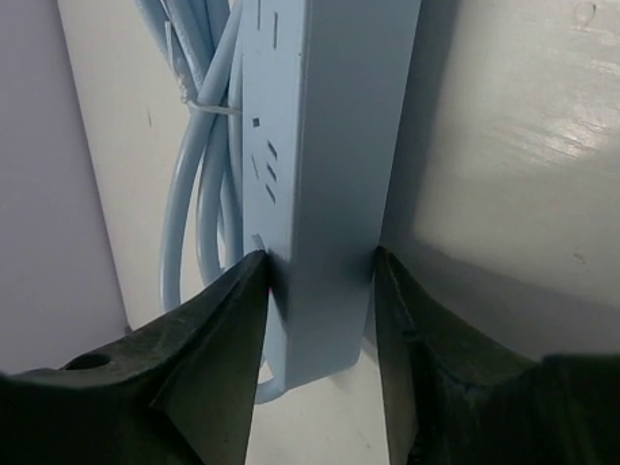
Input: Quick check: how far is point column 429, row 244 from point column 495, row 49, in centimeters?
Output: 5.3
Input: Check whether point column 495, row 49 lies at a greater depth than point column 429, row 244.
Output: No.
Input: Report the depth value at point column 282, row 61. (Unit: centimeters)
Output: 10.7
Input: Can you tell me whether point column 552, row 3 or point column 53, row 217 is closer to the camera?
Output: point column 552, row 3
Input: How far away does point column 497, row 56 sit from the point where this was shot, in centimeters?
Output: 10.1
